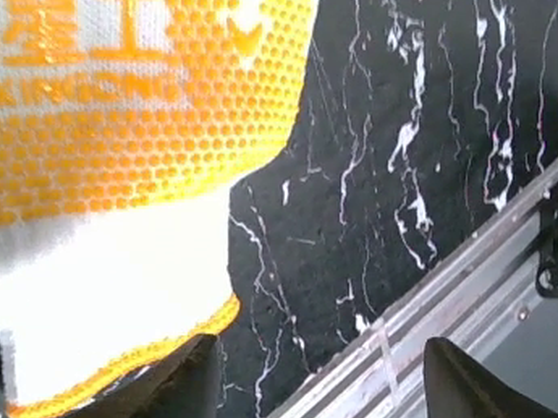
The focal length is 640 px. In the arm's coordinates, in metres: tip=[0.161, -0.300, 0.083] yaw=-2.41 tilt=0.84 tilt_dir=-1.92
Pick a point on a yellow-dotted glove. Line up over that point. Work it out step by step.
Yellow-dotted glove: at (62, 57)
Where the gripper would land: (179, 261)
Gap right in the picture ≈ -0.021 m
Gap up in the picture ≈ 0.060 m
Picture right, in the arm's axes = (cos(yaw), sin(yaw)) = (cos(-2.41), sin(-2.41)) = (-0.744, -0.668)
Picture up, in the arm's axes = (-sin(yaw), cos(yaw)) = (0.668, -0.744)
Move = gap right * picture right + gap up * picture up = -0.021 * (-0.744, -0.668) + 0.060 * (0.668, -0.744) = (0.056, -0.031) m
Target = tip + move = (0.161, -0.300) + (0.056, -0.031) = (0.217, -0.331) m
Length of the move = sqrt(0.056^2 + (-0.031)^2) = 0.064 m
Lined up already (within 0.02 m)? 0.064 >= 0.02, so no
